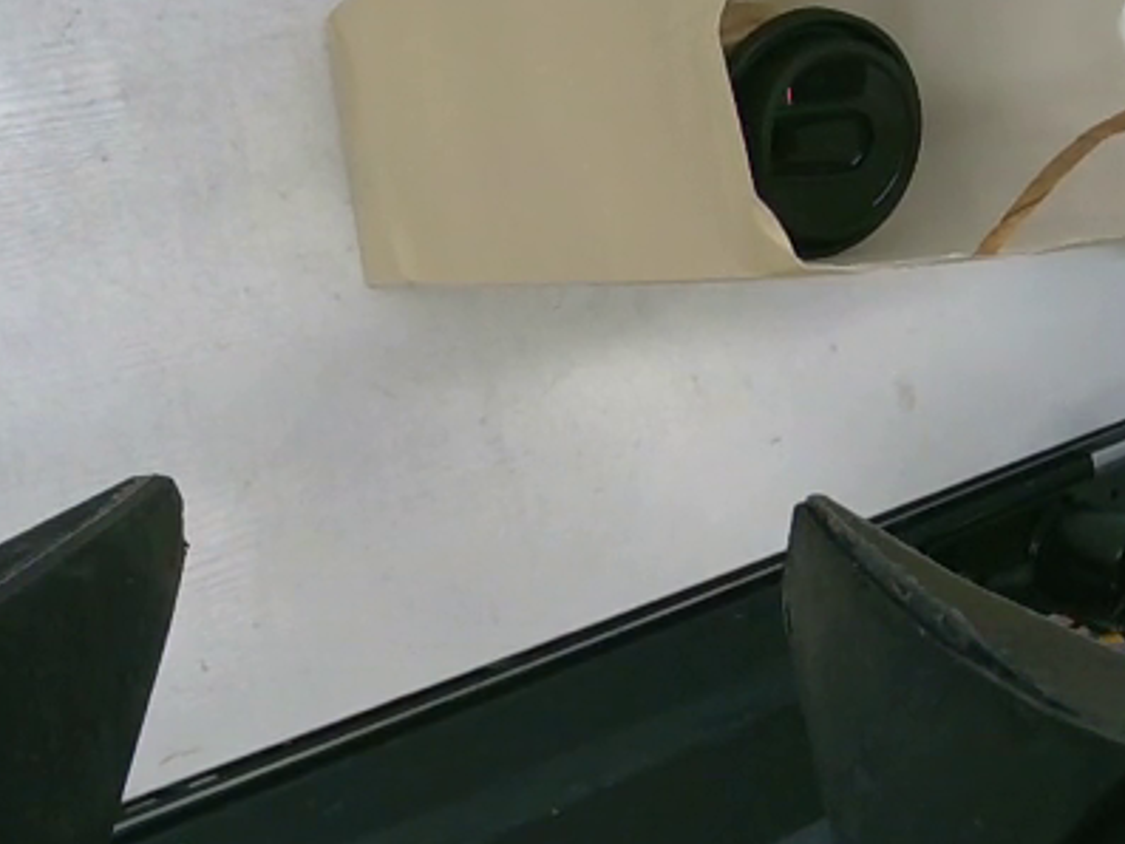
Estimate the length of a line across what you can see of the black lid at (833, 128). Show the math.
True span ≈ 8.6 cm
Edge pixels: (807, 11), (860, 243)
Span in pixels = √((860 - 807)² + (243 - 11)²) = 238 px
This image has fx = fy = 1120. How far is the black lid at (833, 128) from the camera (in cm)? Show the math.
Distance from the camera = focal length × true span / span in pixels = 1120 × 8.6 / 238 = 40.5 cm
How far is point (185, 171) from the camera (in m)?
0.42
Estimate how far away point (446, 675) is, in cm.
48.6
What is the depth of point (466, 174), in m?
0.34
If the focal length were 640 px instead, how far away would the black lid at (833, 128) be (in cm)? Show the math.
Distance from the camera = focal length × true span / span in pixels = 640 × 8.6 / 238 = 23.1 cm
